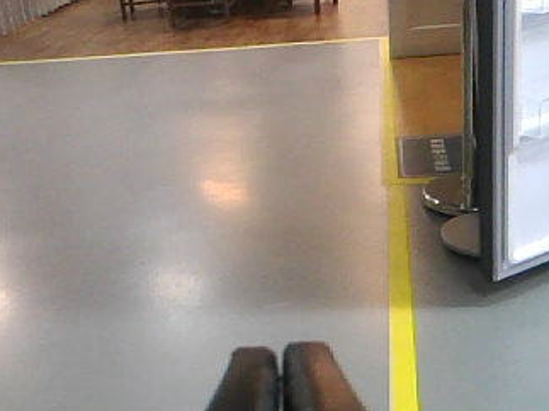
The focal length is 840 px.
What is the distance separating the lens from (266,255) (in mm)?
2356

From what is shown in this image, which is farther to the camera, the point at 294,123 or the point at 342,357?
the point at 294,123

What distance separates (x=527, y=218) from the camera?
1.964m

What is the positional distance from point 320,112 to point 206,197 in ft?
3.239

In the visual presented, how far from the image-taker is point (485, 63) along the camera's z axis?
1812 mm

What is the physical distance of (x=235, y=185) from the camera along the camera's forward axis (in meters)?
2.905

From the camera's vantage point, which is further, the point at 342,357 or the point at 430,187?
the point at 430,187

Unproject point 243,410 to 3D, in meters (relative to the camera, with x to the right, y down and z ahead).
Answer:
(-0.003, 0.023, 0.096)

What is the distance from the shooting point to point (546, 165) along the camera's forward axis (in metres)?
1.937

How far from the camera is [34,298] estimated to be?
2271 mm

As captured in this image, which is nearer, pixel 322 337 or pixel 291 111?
pixel 322 337

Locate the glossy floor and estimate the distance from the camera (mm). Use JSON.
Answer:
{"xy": [94, 248], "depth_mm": 2541}

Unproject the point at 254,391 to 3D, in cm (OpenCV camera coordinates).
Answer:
(-0.2, 2.2, 10.0)

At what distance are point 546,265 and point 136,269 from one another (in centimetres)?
109.9

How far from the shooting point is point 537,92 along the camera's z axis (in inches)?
72.91

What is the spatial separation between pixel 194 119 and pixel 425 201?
1.486m

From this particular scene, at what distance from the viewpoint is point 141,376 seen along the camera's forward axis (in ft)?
6.088

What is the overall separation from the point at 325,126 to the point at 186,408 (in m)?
1.903
